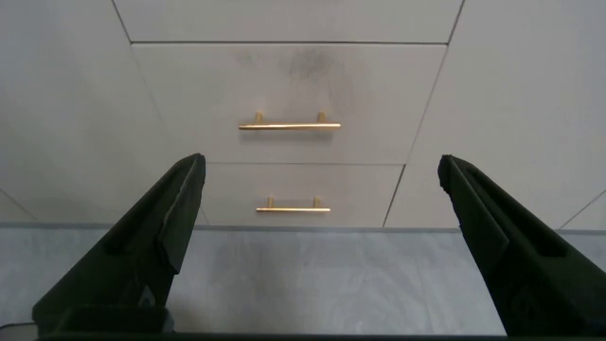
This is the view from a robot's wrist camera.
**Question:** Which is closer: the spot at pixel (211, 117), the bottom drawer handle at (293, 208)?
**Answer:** The spot at pixel (211, 117)

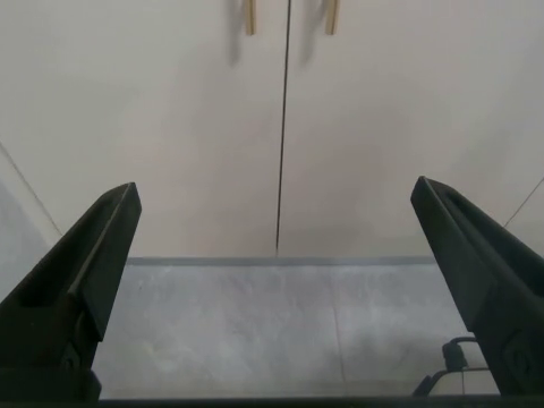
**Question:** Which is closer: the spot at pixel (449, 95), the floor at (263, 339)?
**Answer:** The spot at pixel (449, 95)

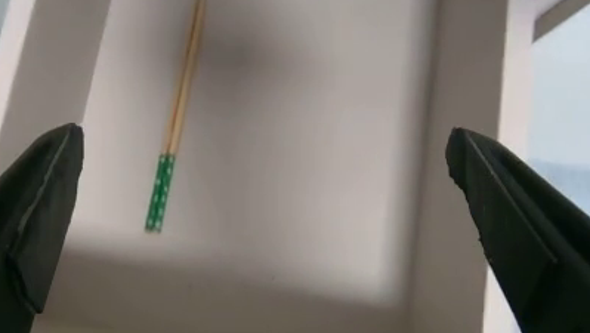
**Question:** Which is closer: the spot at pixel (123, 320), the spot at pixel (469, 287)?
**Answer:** The spot at pixel (469, 287)

